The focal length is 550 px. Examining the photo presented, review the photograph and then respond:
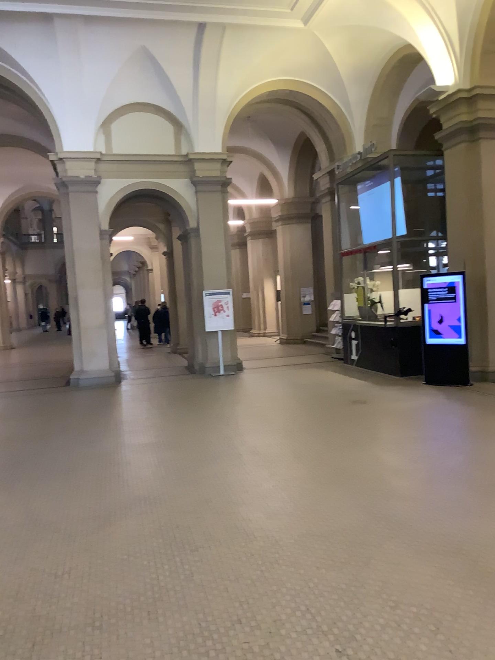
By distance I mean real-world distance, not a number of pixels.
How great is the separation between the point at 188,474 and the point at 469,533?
243 centimetres

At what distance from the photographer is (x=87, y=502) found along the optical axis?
4.39m

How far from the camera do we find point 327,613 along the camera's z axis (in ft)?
8.87

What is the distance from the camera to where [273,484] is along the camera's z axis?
4.56 meters

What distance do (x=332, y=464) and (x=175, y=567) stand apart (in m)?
2.07

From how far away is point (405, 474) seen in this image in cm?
457

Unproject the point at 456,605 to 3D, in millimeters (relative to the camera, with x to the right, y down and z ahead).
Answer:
(1037, 1398, 2697)

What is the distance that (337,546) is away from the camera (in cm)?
340

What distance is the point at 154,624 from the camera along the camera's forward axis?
8.89ft

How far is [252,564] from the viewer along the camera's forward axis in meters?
3.24

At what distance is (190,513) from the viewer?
407 centimetres

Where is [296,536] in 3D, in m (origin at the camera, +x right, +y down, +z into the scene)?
(0.33, 1.40, 3.58)

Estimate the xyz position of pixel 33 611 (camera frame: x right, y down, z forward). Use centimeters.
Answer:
(-112, 152, 288)

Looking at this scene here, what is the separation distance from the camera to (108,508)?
14.0 ft
